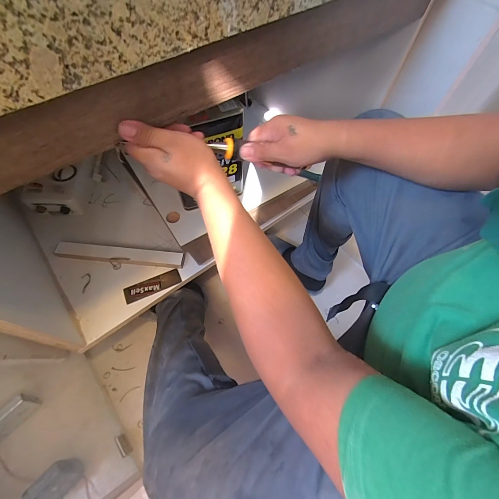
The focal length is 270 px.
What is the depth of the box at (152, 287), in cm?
65.5
